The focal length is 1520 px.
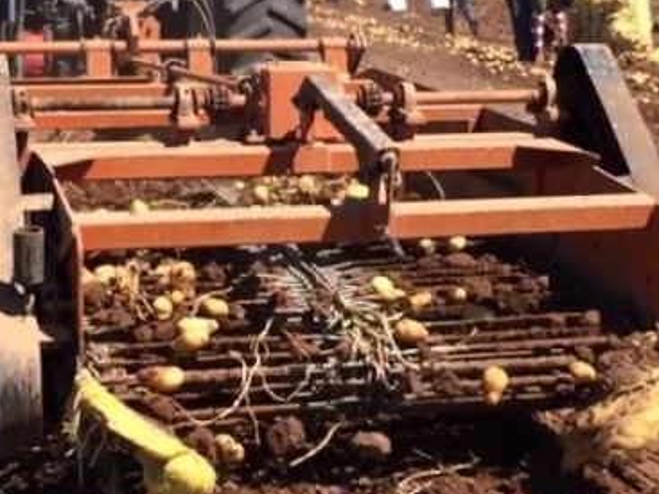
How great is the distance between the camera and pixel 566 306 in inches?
195

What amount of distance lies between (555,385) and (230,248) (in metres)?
1.44

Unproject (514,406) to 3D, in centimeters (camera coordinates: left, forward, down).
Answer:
(-55, 453, 48)

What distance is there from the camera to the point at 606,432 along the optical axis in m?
4.37

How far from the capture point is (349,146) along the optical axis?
5.06m

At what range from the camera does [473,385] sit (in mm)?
4416

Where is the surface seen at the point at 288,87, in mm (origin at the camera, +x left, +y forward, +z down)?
(141, 5205, -549)

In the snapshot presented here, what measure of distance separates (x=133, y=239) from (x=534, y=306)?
1.47 meters

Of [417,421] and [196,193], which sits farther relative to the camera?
[196,193]

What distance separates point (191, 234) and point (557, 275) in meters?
1.60

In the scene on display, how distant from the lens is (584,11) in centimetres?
1756

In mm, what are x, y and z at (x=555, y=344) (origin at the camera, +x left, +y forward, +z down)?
(-682, 4555, 292)

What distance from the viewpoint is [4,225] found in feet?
14.2

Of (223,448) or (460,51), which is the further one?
(460,51)

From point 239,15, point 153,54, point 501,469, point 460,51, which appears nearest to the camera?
point 501,469

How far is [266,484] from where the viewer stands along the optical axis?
15.0 ft

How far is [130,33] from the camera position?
244 inches

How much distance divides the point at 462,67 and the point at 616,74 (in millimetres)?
11096

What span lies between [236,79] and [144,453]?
2.10 m

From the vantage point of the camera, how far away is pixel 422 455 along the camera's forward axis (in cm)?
480

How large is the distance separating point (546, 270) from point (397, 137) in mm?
751

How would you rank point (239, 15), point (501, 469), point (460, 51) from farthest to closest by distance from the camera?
point (460, 51) → point (239, 15) → point (501, 469)

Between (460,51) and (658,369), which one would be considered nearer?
(658,369)
